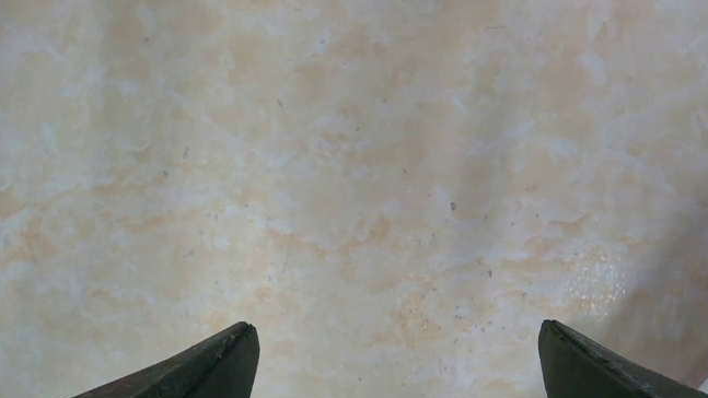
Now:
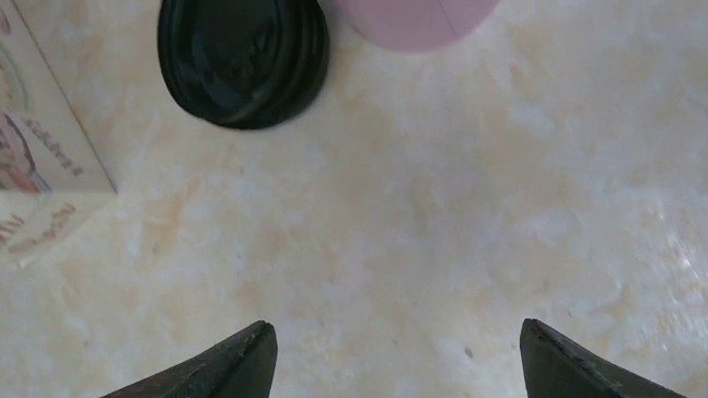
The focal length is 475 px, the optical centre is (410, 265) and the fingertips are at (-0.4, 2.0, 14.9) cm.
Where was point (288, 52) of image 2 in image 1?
out of view
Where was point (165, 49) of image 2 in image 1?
out of view
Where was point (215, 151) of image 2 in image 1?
out of view
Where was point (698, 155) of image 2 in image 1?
[681, 155]
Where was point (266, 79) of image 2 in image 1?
out of view
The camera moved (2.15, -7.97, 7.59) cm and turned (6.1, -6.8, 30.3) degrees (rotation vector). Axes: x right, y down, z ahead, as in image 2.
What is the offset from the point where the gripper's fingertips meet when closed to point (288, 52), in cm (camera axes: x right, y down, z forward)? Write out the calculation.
Match in image 1: out of view, so can't triangulate
Estimated depth ≈ 24.2 cm
Right of the camera ≈ -6.3 cm
Down from the camera ≈ -11.0 cm
Offset = (right, down, depth) - fingertips = (-6.3, -11.0, 24.2) - (-0.4, 2.0, 14.9) = (-5.9, -13.0, 9.3) cm
Would the fingertips close on that exact spot? no
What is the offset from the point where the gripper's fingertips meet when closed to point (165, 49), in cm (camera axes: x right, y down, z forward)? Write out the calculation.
Match in image 1: out of view, so can't triangulate
Estimated depth ≈ 25.9 cm
Right of the camera ≈ -13.5 cm
Down from the camera ≈ -11.9 cm
Offset = (right, down, depth) - fingertips = (-13.5, -11.9, 25.9) - (-0.4, 2.0, 14.9) = (-13.1, -13.9, 11.0) cm
Would the fingertips close on that exact spot? no
